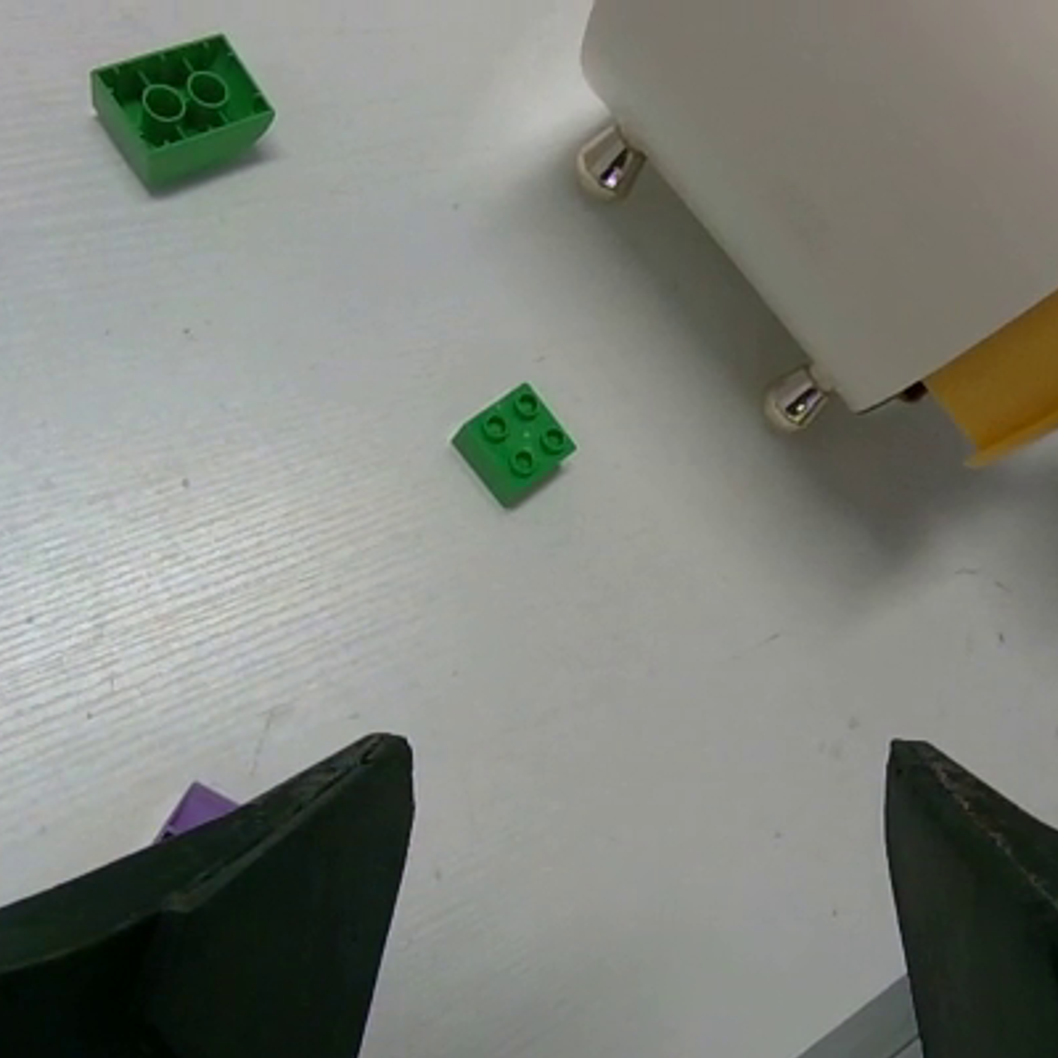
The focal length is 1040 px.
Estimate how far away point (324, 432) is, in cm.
37.2
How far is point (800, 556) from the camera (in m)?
0.46
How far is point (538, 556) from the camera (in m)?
0.40
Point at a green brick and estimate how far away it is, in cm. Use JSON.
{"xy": [181, 107], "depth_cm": 34.6}
